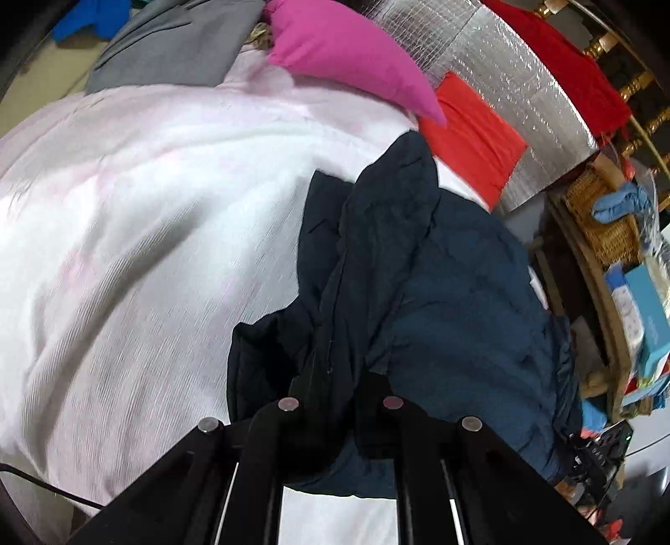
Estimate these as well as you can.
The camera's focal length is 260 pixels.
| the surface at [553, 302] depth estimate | 0.781m |
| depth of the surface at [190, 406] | 0.122m |
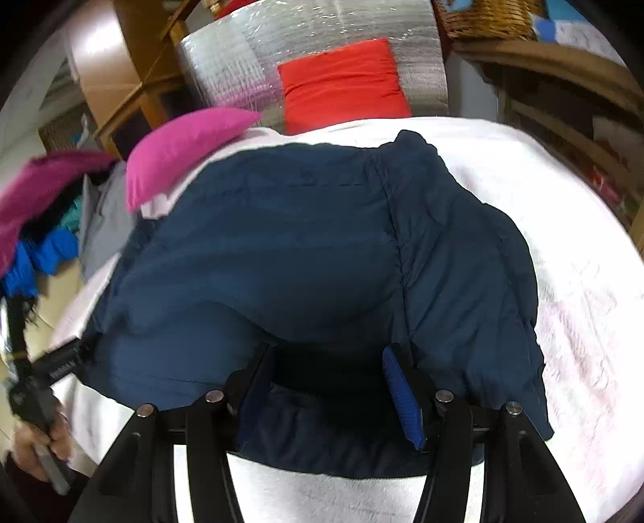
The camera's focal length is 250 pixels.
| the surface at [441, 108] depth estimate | 0.667m |
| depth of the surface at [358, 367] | 0.116m |
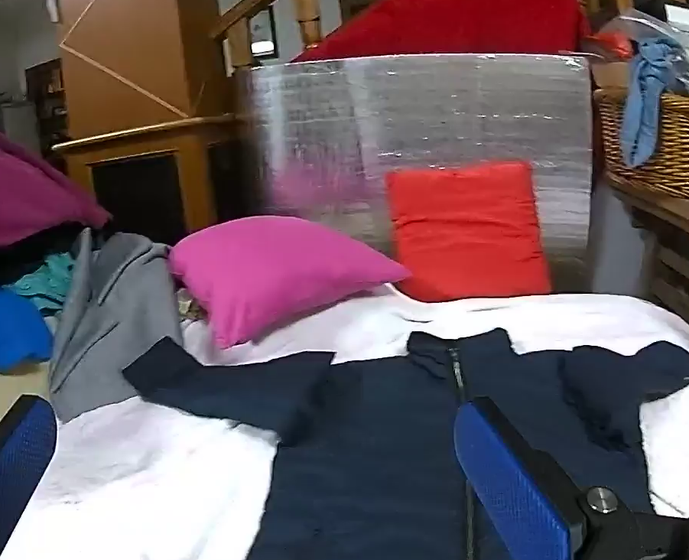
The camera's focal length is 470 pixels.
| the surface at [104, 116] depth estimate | 1.041m |
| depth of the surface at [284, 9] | 4.009m |
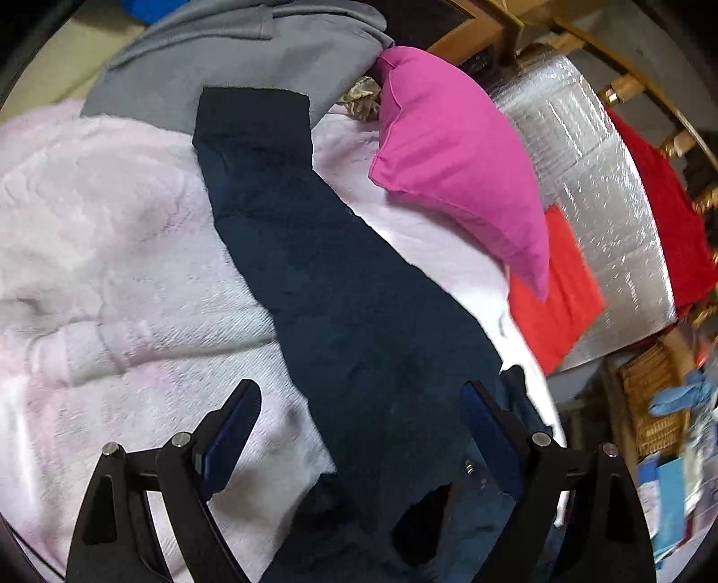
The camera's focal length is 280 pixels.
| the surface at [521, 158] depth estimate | 0.259m |
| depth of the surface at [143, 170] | 0.143m |
